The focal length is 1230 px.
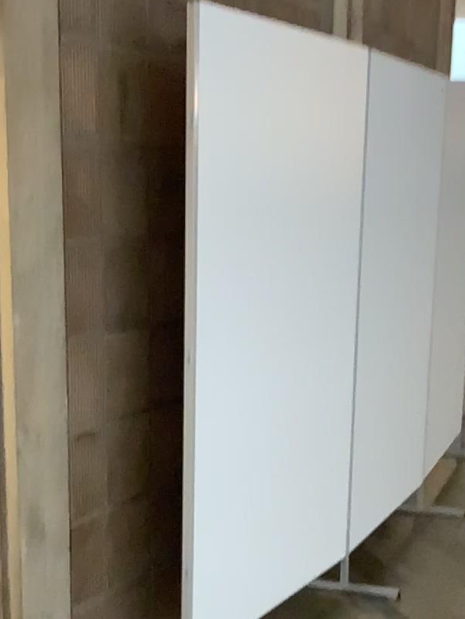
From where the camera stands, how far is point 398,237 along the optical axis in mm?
4772

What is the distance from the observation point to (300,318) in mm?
4020

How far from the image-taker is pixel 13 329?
301 centimetres

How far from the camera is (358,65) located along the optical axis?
4377 millimetres

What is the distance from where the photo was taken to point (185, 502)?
135 inches

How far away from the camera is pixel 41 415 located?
3102 mm

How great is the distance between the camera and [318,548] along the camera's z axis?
4.37 metres

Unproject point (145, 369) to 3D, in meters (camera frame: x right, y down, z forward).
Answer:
(-0.25, 0.18, 3.59)

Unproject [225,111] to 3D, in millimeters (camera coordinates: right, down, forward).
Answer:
(-16, -518, 3338)

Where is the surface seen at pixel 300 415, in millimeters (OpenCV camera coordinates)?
(228, 355, 4097)

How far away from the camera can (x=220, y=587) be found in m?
3.56

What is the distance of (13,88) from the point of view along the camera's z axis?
117 inches
